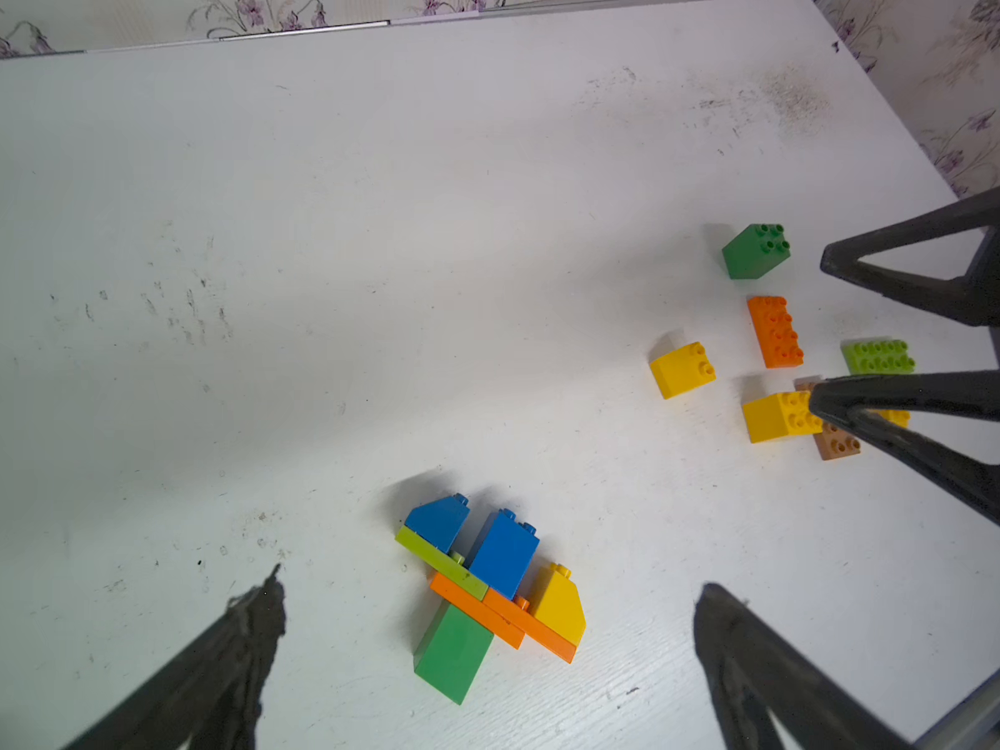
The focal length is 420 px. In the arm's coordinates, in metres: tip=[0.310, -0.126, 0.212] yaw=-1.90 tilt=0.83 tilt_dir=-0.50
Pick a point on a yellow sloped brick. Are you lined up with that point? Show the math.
Yellow sloped brick: pixel (682, 370)
Spot straight below the gripper: (433, 561)
Error right in the picture ≈ 0.194 m
Error up in the picture ≈ 0.130 m
Picture right, in the arm's axes = (cos(yaw), sin(yaw)) = (cos(-1.90), sin(-1.90)) = (-0.323, -0.946)
Picture up, in the arm's axes = (-sin(yaw), cos(yaw)) = (0.946, -0.323)
Move = error right × picture right + error up × picture up = 0.194 × (-0.323, -0.946) + 0.130 × (0.946, -0.323) = (0.060, -0.226) m
Goal = tip + move = (0.310, -0.126) + (0.060, -0.226) = (0.370, -0.352) m
Distance to move = √(0.060² + (-0.226)²) = 0.234 m
Lined up (within 0.02 m)? 0.234 ≥ 0.02, so no
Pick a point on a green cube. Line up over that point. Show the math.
Green cube: pixel (757, 252)
Spot straight below the gripper: (433, 561)
Error right in the picture ≈ 0.277 m
Error up in the picture ≈ 0.234 m
Picture right, in the arm's axes = (cos(yaw), sin(yaw)) = (cos(-1.90), sin(-1.90)) = (-0.323, -0.946)
Picture up, in the arm's axes = (-sin(yaw), cos(yaw)) = (0.946, -0.323)
Move = error right × picture right + error up × picture up = 0.277 × (-0.323, -0.946) + 0.234 × (0.946, -0.323) = (0.132, -0.338) m
Goal = tip + move = (0.310, -0.126) + (0.132, -0.338) = (0.442, -0.464) m
Distance to move = √(0.132² + (-0.338)²) = 0.363 m
Lined up already (within 0.02 m)? 0.363 ≥ 0.02, so no
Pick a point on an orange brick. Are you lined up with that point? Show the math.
Orange brick: pixel (777, 331)
Spot straight below the gripper: (433, 561)
Error right in the picture ≈ 0.302 m
Error up in the picture ≈ 0.174 m
Picture right, in the arm's axes = (cos(yaw), sin(yaw)) = (cos(-1.90), sin(-1.90)) = (-0.323, -0.946)
Picture up, in the arm's axes = (-sin(yaw), cos(yaw)) = (0.946, -0.323)
Move = error right × picture right + error up × picture up = 0.302 × (-0.323, -0.946) + 0.174 × (0.946, -0.323) = (0.067, -0.342) m
Goal = tip + move = (0.310, -0.126) + (0.067, -0.342) = (0.377, -0.468) m
Distance to move = √(0.067² + (-0.342)²) = 0.349 m
Lined up (within 0.02 m)? 0.349 ≥ 0.02, so no
